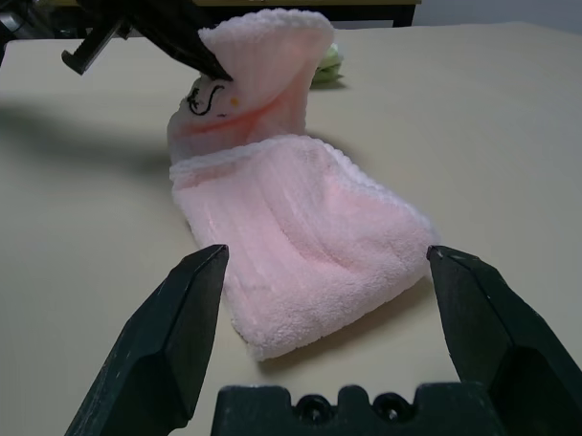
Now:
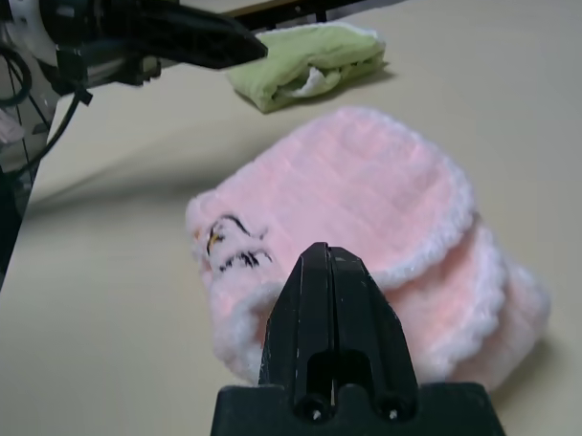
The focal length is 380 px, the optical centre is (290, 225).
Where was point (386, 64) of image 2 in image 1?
[340, 76]
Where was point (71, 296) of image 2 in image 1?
[37, 209]
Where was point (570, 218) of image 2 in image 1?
[460, 208]
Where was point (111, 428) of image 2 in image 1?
[80, 306]
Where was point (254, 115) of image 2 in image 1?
hidden
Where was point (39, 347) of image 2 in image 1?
[6, 243]
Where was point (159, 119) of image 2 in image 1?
[126, 79]
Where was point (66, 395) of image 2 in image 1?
[36, 280]
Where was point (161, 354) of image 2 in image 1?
[127, 259]
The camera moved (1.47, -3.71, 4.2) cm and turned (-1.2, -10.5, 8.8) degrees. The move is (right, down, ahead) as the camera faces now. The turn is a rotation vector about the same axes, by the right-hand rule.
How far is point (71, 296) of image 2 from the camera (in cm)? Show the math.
Same point in image 1: (37, 209)
Lens distortion: small
With the camera's turn undone = (37, 209) rotated by (1.2, 10.5, -8.8) degrees = (127, 233)
Disparity in y = 233 - 296 = -63 px
Pixels from centre = 233 - 225 = 8 px
Depth = (focal length * move down - pixels from centre * move ahead) / disparity = (380 * (-3.71) - 8 * 4.2) / (-63) = (-1409.8 - 33.6) / (-63) = -1443.4 / (-63) = 22.9 cm
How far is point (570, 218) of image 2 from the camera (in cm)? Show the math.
Same point in image 1: (460, 208)
Lens distortion: small
With the camera's turn undone = (460, 208) rotated by (1.2, 10.5, -8.8) degrees = (546, 163)
Disparity in y = 163 - 218 = -55 px
Pixels from centre = 163 - 225 = -62 px
Depth = (focal length * move down - pixels from centre * move ahead) / disparity = (380 * (-3.71) - (-62) * 4.2) / (-55) = (-1409.8 - (-260.4)) / (-55) = -1149.4 / (-55) = 20.9 cm
